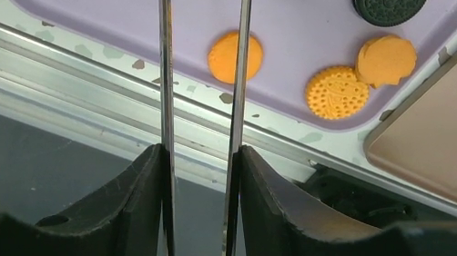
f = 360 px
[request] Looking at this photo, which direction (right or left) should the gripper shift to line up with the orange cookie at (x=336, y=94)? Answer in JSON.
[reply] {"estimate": "right"}
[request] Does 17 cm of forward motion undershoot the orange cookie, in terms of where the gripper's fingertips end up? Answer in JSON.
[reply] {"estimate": false}
